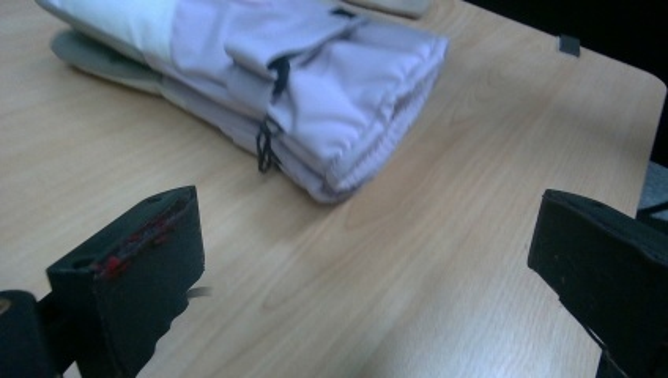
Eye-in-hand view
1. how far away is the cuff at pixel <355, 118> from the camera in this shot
Its depth is about 159 mm.
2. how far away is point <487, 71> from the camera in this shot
Its depth is about 309 mm.
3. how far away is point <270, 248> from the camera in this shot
Its depth is about 171 mm.
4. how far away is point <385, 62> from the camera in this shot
Its depth is about 173 mm.
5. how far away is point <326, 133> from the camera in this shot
Its depth is about 156 mm.
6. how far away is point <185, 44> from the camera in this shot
Its depth is about 186 mm.
